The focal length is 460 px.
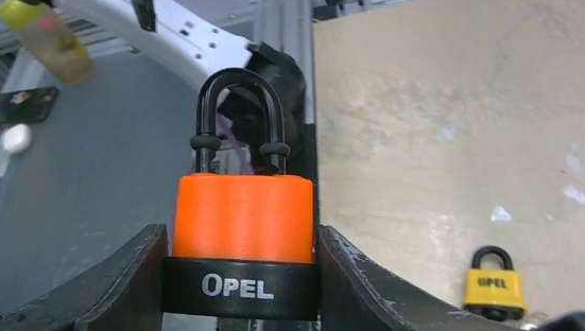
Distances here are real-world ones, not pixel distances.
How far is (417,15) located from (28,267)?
2.063 feet

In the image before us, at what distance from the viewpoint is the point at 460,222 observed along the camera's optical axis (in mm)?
480

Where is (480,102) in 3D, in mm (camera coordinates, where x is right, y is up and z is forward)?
(213, 73, 546)

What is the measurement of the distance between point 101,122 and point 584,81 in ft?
2.091

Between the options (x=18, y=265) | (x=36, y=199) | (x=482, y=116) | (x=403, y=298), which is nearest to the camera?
(x=403, y=298)

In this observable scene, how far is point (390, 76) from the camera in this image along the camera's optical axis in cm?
60.0

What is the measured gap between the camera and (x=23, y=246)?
23.89 inches

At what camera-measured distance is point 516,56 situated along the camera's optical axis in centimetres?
56.6

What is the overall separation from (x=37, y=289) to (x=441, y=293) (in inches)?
18.96

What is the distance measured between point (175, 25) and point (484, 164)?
1.146 ft

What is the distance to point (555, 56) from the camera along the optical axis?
1.811 ft

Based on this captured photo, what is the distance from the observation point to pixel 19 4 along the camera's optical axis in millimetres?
628

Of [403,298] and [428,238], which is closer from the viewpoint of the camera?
[403,298]

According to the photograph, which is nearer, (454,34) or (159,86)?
(454,34)

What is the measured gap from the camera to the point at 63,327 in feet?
0.198

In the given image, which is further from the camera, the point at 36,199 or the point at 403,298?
the point at 36,199

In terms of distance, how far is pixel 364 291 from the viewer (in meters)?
0.090

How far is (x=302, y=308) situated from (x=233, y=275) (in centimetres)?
2.1

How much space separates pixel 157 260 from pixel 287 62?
38.1 centimetres

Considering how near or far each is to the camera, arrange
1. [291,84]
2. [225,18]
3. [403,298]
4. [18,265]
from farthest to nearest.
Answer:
[225,18] → [18,265] → [291,84] → [403,298]

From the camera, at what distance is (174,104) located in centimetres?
67.0

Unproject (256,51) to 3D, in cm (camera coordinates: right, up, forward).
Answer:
(-3.7, 11.4, 45.8)

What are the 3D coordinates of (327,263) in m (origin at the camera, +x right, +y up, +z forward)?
(0.009, -0.025, 0.120)
